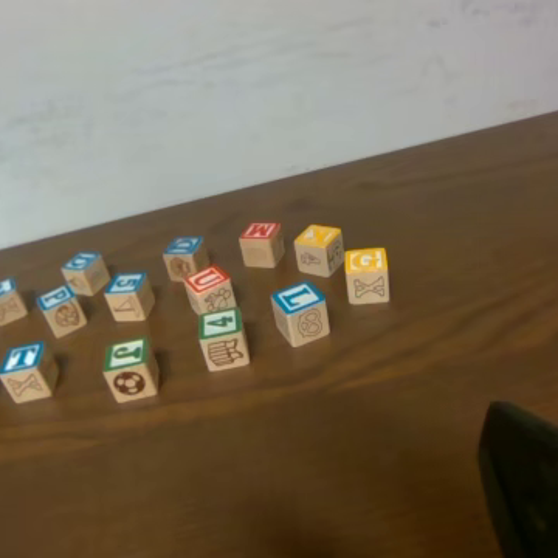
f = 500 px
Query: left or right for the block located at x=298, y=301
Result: right
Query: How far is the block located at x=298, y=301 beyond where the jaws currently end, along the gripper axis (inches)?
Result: 9.5 inches
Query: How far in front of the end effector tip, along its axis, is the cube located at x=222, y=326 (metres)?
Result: 0.231 metres
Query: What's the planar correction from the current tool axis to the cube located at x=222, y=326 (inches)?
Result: 0.2 inches right, 4.1 inches down
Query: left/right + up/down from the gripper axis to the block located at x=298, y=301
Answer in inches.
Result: 2.3 inches right, 3.5 inches down
